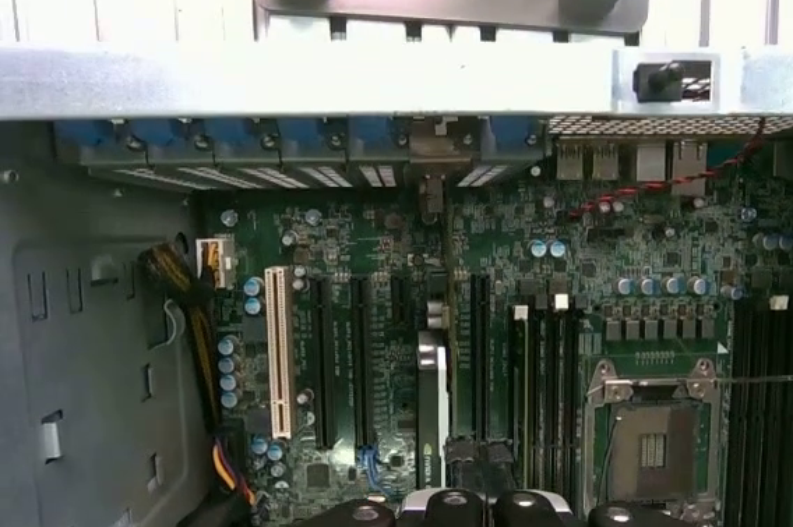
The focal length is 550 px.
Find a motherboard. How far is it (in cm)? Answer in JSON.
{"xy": [535, 324], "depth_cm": 28.5}
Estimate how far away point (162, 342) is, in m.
0.236
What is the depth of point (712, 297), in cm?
29.5
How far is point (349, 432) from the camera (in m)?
0.289
